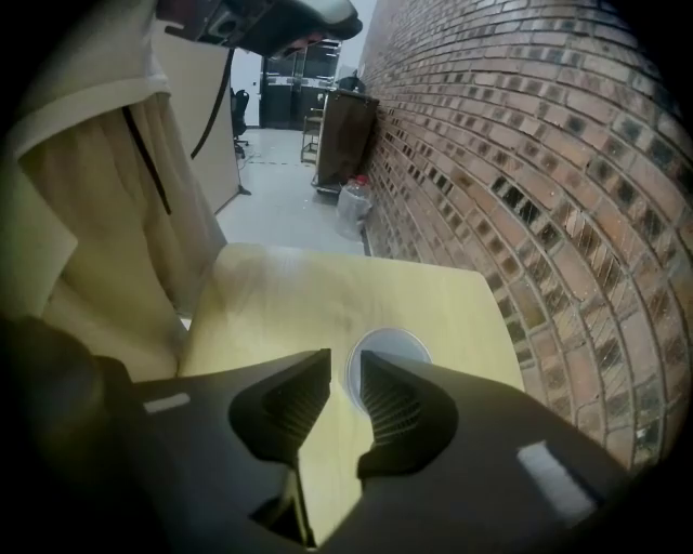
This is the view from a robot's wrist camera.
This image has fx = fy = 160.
<question>Quick one: depth of the point at <383, 156> in mm? Digits only.</question>
<answer>1075</answer>
<question>Quick one: depth of the point at <443, 157> in mm? Digits only.</question>
<answer>509</answer>
<question>Quick one: depth of the point at <272, 175> in mm? Digits only.</question>
<answer>1826</answer>
